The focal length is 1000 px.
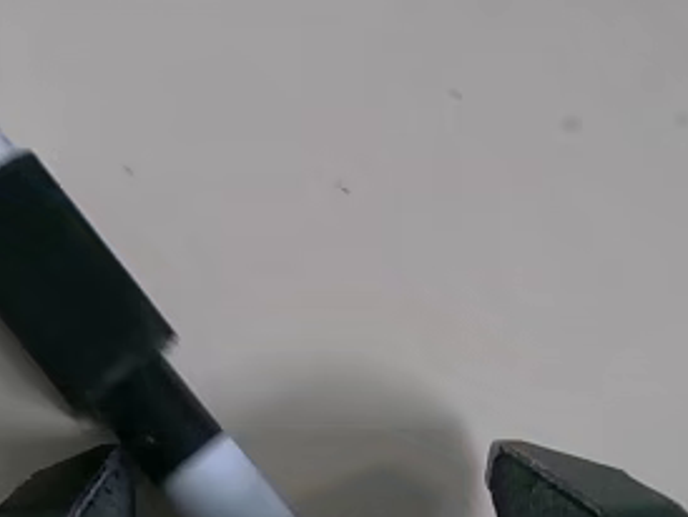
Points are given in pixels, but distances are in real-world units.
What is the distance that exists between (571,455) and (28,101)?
6.8cm

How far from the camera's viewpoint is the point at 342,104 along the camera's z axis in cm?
11.2

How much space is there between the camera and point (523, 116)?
11.7 cm

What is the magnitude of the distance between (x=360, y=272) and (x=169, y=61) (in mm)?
30

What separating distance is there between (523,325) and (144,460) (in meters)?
0.043

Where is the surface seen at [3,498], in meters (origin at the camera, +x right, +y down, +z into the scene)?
(-0.033, 0.023, 0.092)

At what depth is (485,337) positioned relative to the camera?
10.9cm

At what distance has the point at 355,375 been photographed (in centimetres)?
10.4

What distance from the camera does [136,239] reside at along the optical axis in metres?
0.101

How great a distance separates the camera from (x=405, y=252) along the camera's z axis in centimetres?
10.9

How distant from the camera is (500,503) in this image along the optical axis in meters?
0.099

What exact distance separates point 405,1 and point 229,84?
0.023 metres

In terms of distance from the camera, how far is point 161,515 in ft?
0.314

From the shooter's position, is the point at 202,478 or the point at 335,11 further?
the point at 335,11

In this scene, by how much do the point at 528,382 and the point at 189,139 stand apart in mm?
44

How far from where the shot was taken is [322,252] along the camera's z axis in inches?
4.21

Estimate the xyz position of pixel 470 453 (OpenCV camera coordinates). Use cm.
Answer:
(1.3, 2.0, 10.4)

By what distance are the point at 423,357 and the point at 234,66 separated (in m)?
0.037

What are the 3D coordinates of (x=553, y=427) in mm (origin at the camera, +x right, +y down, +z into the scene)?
(22, 18, 107)
